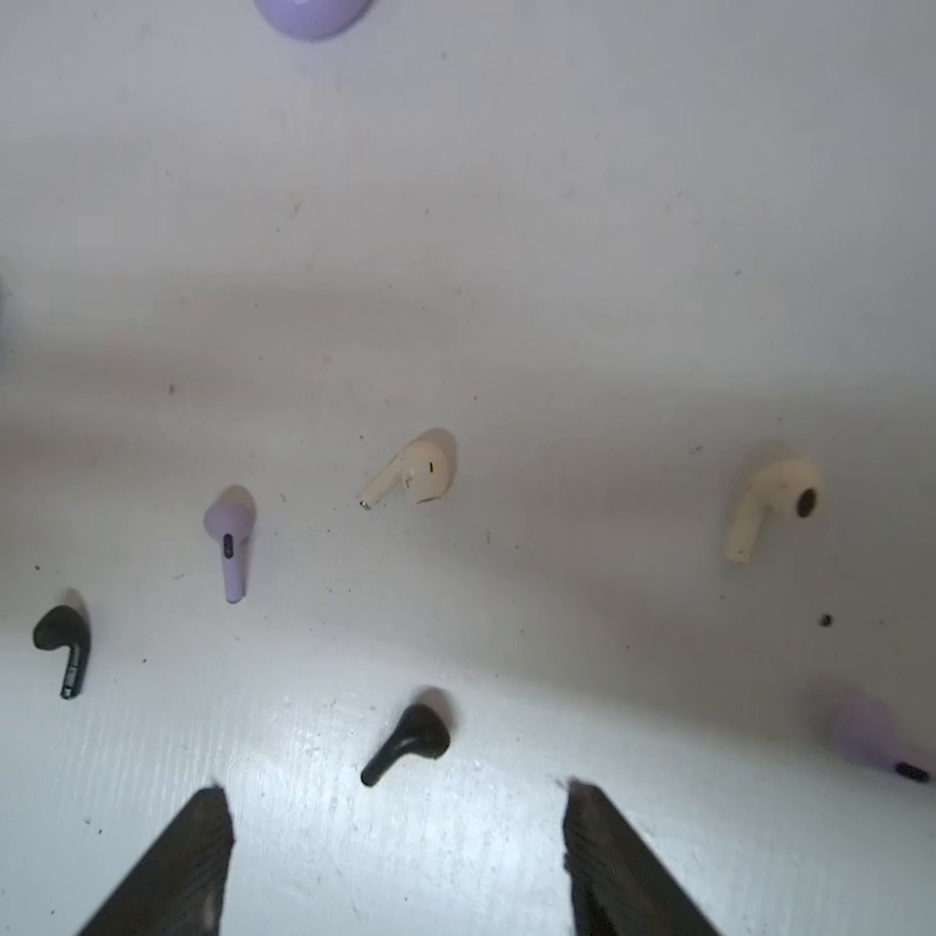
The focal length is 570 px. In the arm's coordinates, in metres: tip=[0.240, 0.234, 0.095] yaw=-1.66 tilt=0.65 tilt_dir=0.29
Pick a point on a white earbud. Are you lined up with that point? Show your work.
White earbud: pixel (786, 485)
Spot straight below the gripper: (464, 703)
Gap right in the image ≈ 0.086 m
Gap up in the image ≈ 0.058 m
Image right, in the arm's axes = (cos(yaw), sin(yaw)) = (cos(-1.66), sin(-1.66)) = (-0.089, -0.996)
Image up, in the arm's axes = (-sin(yaw), cos(yaw)) = (0.996, -0.089)
Move = gap right × image right + gap up × image up = 0.086 × (-0.089, -0.996) + 0.058 × (0.996, -0.089) = (0.050, -0.091) m
New position = tip + move = (0.240, 0.234) + (0.050, -0.091) = (0.290, 0.143) m
Length of the move = √(0.050² + (-0.091)²) = 0.104 m
Lined up (within 0.02 m)? 0.104 ≥ 0.02, so no
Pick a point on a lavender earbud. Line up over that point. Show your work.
Lavender earbud: pixel (865, 740)
Spot straight below the gripper: (464, 703)
Gap right in the image ≈ 0.103 m
Gap up in the image ≈ -0.002 m
Image right, in the arm's axes = (cos(yaw), sin(yaw)) = (cos(-1.66), sin(-1.66)) = (-0.089, -0.996)
Image up, in the arm's axes = (-sin(yaw), cos(yaw)) = (0.996, -0.089)
Move = gap right × image right + gap up × image up = 0.103 × (-0.089, -0.996) + (-0.002) × (0.996, -0.089) = (-0.011, -0.102) m
New position = tip + move = (0.240, 0.234) + (-0.011, -0.102) = (0.229, 0.132) m
Length of the move = √((-0.011)² + (-0.102)²) = 0.103 m
Lined up before the move (within 0.02 m)? 0.103 ≥ 0.02, so no
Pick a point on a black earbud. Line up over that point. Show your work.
Black earbud: pixel (62, 627)
Spot straight below the gripper: (464, 703)
Gap right in the image ≈ -0.147 m
Gap up in the image ≈ 0.018 m
Image right, in the arm's axes = (cos(yaw), sin(yaw)) = (cos(-1.66), sin(-1.66)) = (-0.089, -0.996)
Image up, in the arm's axes = (-sin(yaw), cos(yaw)) = (0.996, -0.089)
Move = gap right × image right + gap up × image up = -0.147 × (-0.089, -0.996) + 0.018 × (0.996, -0.089) = (0.031, 0.145) m
New position = tip + move = (0.240, 0.234) + (0.031, 0.145) = (0.271, 0.379) m
Length of the move = √(0.031² + 0.145²) = 0.148 m
Lined up before the move (within 0.02 m)? 0.148 ≥ 0.02, so no
